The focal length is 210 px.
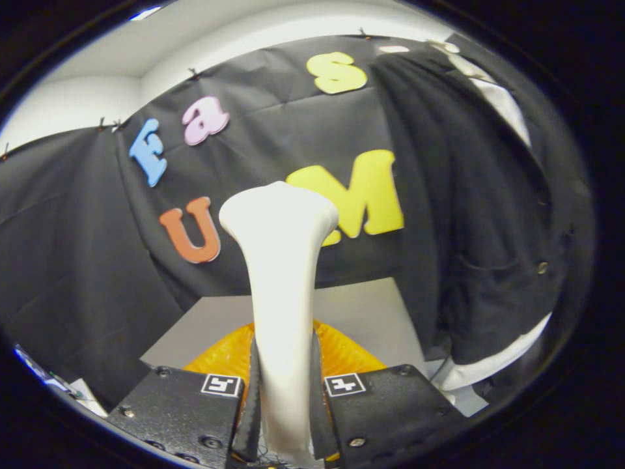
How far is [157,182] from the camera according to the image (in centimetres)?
66.7

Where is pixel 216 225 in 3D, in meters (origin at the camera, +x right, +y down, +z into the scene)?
(-0.362, -0.043, 0.737)

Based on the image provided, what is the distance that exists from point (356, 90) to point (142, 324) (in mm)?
1405

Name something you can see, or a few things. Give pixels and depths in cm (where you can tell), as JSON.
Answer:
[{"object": "dark garment", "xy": [478, 208]}, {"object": "white garment steamer", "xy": [280, 280]}, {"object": "orange basket", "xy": [344, 355], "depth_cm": 9.2}, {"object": "grey table", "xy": [367, 312], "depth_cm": 36.8}]

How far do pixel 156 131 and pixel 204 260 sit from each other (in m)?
0.695

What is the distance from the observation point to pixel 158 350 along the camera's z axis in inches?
11.53

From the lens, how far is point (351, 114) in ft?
1.937

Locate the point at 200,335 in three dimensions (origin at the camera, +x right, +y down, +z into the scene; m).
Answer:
(-0.238, 0.254, 0.358)

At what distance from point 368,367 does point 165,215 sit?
0.921 meters

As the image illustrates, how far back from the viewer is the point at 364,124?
1.943 feet

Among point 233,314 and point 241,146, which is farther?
point 241,146

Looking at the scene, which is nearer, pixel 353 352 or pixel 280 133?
pixel 353 352

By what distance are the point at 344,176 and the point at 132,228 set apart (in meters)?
0.924

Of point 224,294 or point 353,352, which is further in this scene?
point 224,294

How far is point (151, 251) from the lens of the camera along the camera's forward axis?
752 mm

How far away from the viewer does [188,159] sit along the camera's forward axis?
2.142 ft

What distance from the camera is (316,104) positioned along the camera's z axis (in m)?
0.596

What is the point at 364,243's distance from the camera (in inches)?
27.87
